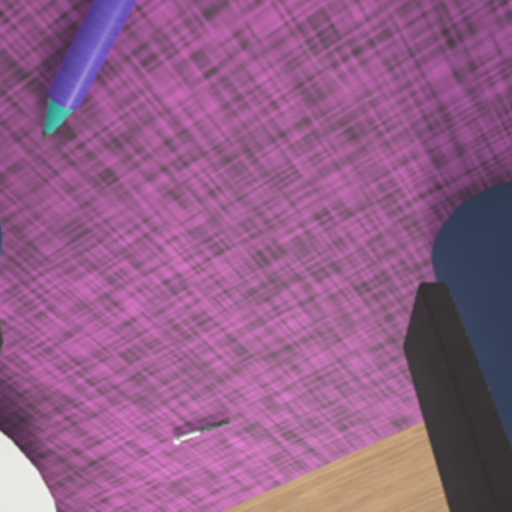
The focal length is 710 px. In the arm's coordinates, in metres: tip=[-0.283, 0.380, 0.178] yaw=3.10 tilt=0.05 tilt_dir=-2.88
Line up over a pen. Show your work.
Pen: at (101, 26)
Spot straight below the gripper: (194, 87)
Error right in the image ≈ -0.025 m
Error up in the image ≈ 0.023 m
Image right, in the arm's axes = (cos(yaw), sin(yaw)) = (cos(3.10), sin(3.10)) = (-0.999, 0.042)
Image up, in the arm's axes = (-sin(yaw), cos(yaw)) = (-0.042, -0.999)
Move = error right × image right + error up × image up = -0.025 × (-0.999, 0.042) + 0.023 × (-0.042, -0.999) = (0.024, -0.024) m
New position = tip + move = (-0.283, 0.380) + (0.024, -0.024) = (-0.259, 0.356) m
Distance to move = √(0.024² + (-0.024)²) = 0.034 m
Lined up already (within 0.02 m)? 0.034 ≥ 0.02, so no
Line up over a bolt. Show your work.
Bolt: at (198, 431)
Spot straight below the gripper: (194, 87)
Error right in the image ≈ 0.003 m
Error up in the image ≈ -0.159 m
Image right, in the arm's axes = (cos(yaw), sin(yaw)) = (cos(3.10), sin(3.10)) = (-0.999, 0.042)
Image up, in the arm's axes = (-sin(yaw), cos(yaw)) = (-0.042, -0.999)
Move = error right × image right + error up × image up = 0.003 × (-0.999, 0.042) + (-0.159) × (-0.042, -0.999) = (0.004, 0.159) m
New position = tip + move = (-0.283, 0.380) + (0.004, 0.159) = (-0.279, 0.539) m
Distance to move = √(0.004² + 0.159²) = 0.159 m
Lined up already (within 0.02 m)? 0.159 ≥ 0.02, so no
